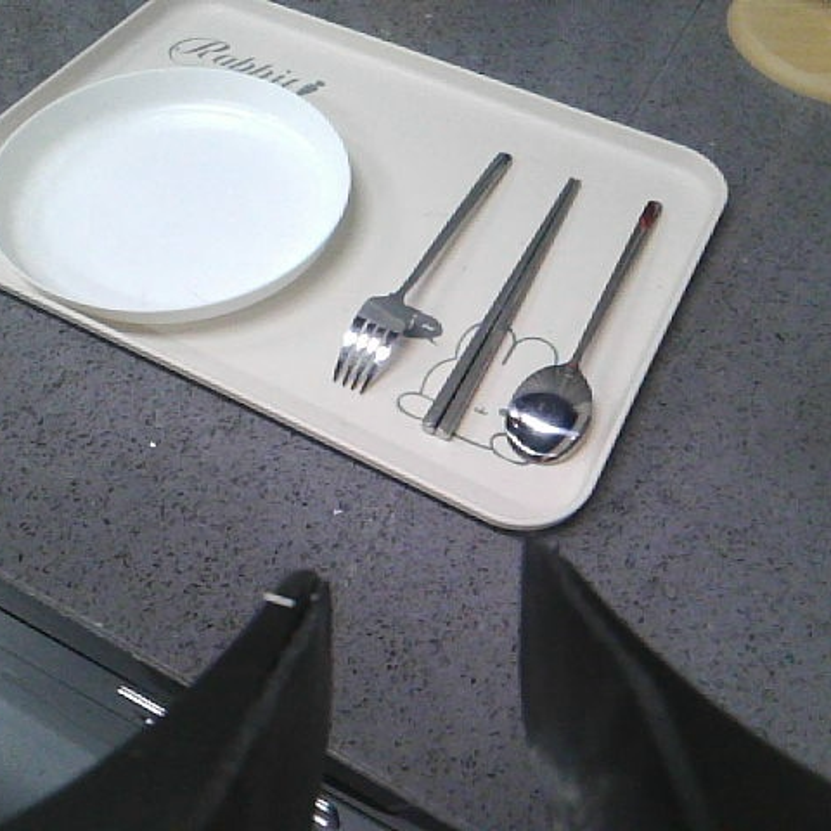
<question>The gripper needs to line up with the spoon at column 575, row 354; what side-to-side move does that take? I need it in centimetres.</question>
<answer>7.2 cm right, approximately.</answer>
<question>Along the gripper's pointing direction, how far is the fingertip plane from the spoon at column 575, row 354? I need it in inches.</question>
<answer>I'd say 11.4 in.</answer>
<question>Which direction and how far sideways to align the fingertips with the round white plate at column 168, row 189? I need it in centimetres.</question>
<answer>From here, 13.7 cm left.</answer>
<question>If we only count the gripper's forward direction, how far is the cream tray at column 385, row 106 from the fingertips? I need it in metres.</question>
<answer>Roughly 0.442 m ahead of the tips.</answer>
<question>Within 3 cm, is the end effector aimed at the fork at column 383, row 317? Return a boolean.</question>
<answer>False</answer>
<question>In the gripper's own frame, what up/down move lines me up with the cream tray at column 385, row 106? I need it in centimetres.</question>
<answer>Move the gripper 5.3 cm up.</answer>
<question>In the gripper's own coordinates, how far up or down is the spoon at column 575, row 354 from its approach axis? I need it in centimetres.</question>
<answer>It's 5.3 cm down.</answer>
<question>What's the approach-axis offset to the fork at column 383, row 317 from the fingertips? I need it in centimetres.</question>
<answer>About 30.1 cm along the axis.</answer>
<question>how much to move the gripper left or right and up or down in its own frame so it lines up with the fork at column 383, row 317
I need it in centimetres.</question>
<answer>Move the gripper 2.0 cm left and 3.8 cm down.</answer>
